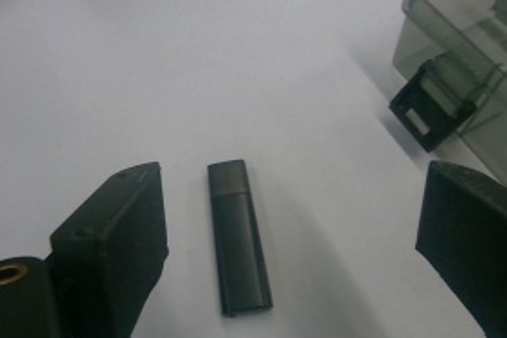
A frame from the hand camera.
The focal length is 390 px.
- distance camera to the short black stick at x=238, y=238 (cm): 14.7
